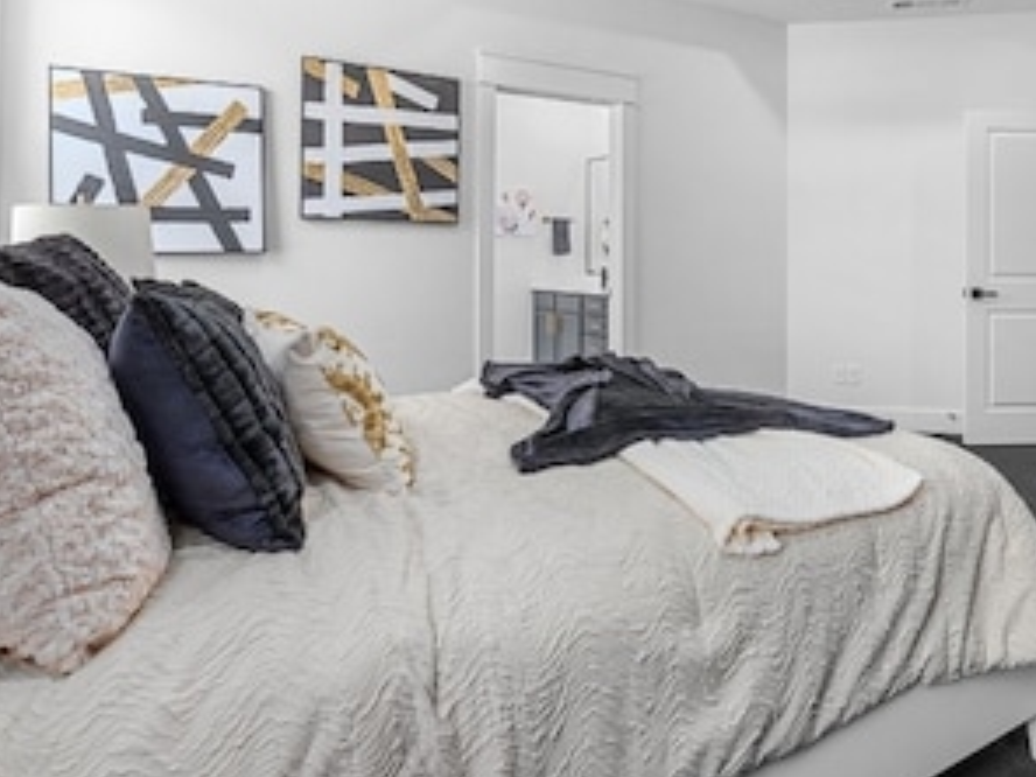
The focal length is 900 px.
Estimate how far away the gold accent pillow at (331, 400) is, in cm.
159.8
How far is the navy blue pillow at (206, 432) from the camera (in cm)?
127.3
